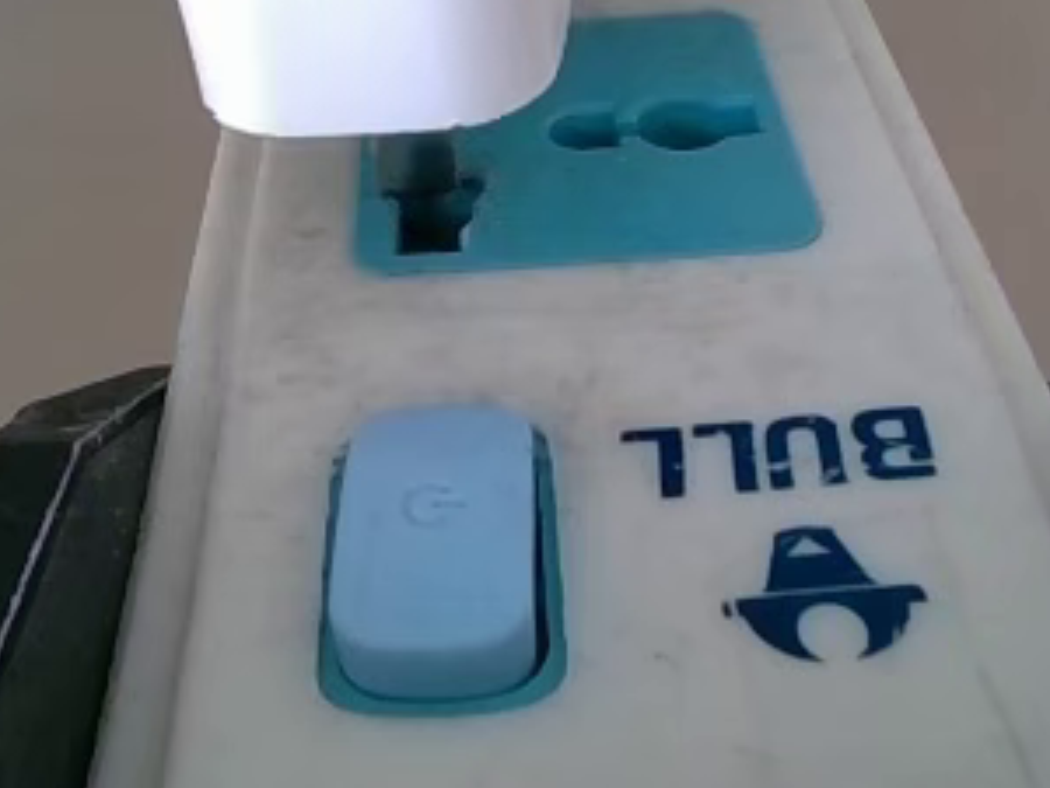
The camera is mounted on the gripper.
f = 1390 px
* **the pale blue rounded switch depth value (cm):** 7.2
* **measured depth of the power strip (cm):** 6.7
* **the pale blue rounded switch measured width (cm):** 1.1
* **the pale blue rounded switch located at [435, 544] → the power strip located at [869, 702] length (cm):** 2.3
